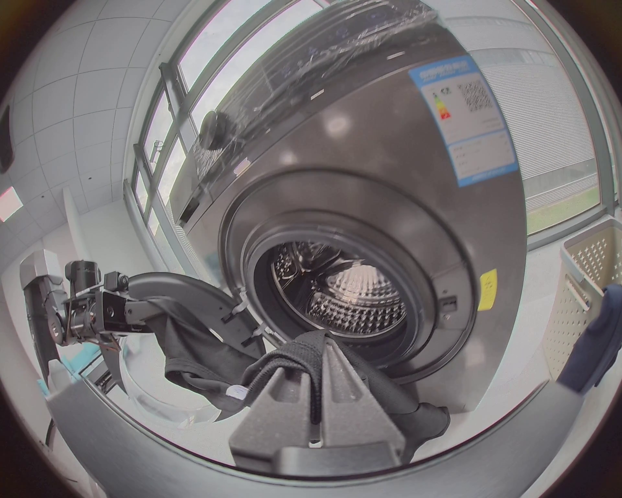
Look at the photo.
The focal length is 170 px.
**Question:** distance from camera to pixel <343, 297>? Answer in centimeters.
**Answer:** Approx. 57.1 centimeters

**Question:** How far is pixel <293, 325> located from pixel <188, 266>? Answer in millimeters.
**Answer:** Approx. 2613 millimeters

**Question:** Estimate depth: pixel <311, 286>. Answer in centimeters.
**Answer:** Approx. 62.7 centimeters

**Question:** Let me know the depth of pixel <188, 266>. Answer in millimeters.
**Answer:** Approx. 2237 millimeters

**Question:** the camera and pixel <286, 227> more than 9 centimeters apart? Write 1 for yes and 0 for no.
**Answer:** 1

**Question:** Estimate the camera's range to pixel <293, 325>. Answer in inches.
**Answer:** Approx. 15.5 inches

